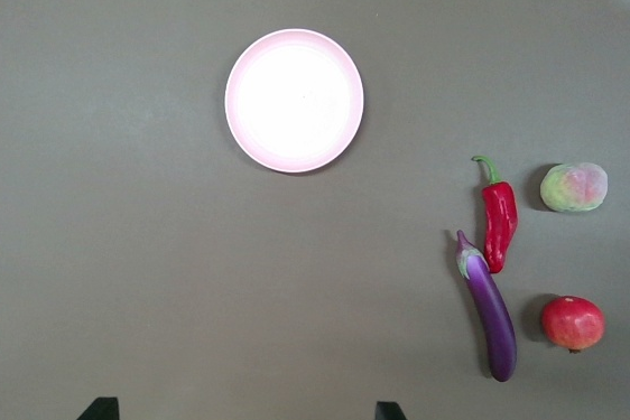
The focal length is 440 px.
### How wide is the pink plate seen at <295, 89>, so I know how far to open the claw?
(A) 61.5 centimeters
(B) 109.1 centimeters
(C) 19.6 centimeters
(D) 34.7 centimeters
(C) 19.6 centimeters

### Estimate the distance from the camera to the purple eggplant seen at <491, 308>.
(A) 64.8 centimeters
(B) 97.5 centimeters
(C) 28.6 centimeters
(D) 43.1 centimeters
(A) 64.8 centimeters

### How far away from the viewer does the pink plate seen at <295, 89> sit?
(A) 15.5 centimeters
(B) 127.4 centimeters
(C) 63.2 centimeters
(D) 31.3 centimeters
(C) 63.2 centimeters

